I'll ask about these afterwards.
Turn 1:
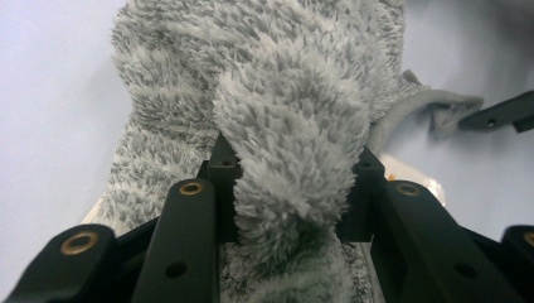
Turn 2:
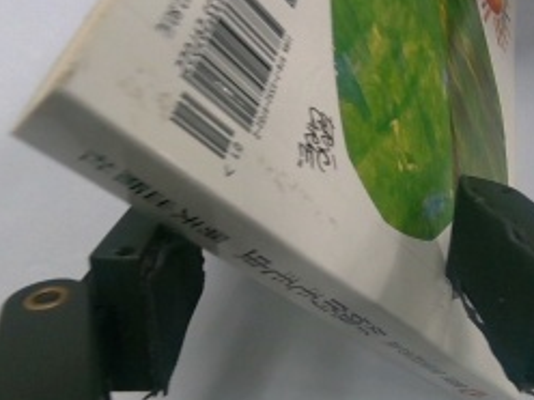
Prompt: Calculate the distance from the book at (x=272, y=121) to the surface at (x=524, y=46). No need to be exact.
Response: 0.18 meters

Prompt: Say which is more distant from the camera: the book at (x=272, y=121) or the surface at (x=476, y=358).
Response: the surface at (x=476, y=358)

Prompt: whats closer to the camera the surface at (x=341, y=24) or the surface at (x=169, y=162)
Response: the surface at (x=169, y=162)

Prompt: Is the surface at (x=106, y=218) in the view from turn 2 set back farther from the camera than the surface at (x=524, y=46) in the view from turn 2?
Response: no

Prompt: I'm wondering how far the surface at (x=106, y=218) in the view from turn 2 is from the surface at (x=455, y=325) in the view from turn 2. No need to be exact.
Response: 0.10 meters

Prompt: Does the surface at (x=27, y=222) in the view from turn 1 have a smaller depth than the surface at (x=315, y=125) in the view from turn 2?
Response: no

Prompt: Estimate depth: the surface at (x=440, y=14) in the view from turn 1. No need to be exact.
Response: 0.16 meters

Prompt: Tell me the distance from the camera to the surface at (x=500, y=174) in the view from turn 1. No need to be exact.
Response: 0.14 meters

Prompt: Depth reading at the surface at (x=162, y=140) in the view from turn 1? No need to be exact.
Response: 0.11 meters

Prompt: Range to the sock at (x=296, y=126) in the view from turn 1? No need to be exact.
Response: 0.07 meters

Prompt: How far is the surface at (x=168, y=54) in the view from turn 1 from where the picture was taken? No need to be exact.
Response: 0.10 meters

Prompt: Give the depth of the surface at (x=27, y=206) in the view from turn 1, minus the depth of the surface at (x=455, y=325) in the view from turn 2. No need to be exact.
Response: 0.02 meters

